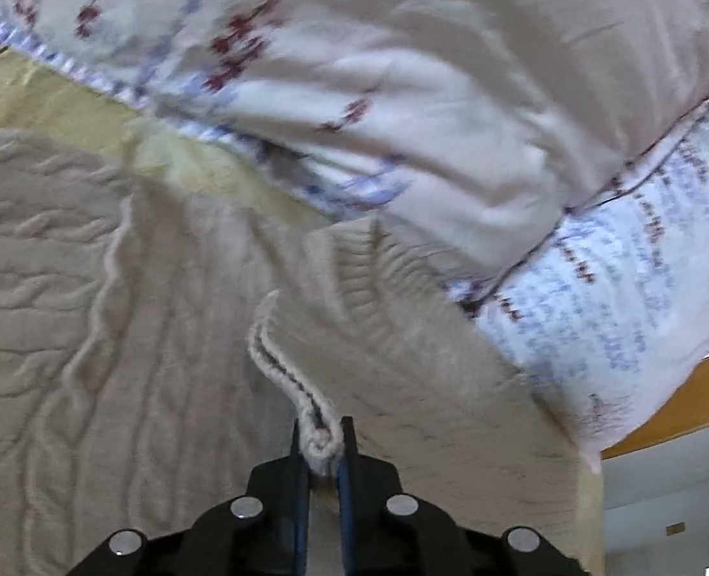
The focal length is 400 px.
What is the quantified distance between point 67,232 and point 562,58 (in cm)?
22.1

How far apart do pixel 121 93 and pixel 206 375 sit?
0.14 m

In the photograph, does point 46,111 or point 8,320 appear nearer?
point 8,320

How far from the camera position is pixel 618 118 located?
188mm

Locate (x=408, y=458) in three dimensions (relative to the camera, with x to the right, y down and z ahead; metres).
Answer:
(0.028, 0.085, 0.184)

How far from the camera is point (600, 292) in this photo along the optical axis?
269 millimetres

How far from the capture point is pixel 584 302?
0.886ft

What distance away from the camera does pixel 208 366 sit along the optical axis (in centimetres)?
12.5

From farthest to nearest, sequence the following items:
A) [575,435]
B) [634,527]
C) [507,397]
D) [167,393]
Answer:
1. [634,527]
2. [575,435]
3. [507,397]
4. [167,393]

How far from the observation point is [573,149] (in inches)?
8.26

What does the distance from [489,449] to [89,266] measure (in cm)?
25.7

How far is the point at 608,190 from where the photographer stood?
10.12 inches

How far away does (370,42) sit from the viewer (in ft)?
0.46

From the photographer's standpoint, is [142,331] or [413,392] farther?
[413,392]

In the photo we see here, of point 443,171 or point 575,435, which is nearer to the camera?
point 443,171

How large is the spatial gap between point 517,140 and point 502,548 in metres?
0.20

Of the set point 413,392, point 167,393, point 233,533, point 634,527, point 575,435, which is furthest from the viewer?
point 634,527

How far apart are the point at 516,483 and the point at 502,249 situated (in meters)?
0.18

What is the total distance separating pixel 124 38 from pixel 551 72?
0.632ft

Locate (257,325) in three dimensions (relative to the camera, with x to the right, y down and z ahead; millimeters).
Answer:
(-36, 14, 143)

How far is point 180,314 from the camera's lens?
0.408 ft

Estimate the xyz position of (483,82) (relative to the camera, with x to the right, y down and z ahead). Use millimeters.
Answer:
(62, -99, 164)

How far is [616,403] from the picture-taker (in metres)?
0.34
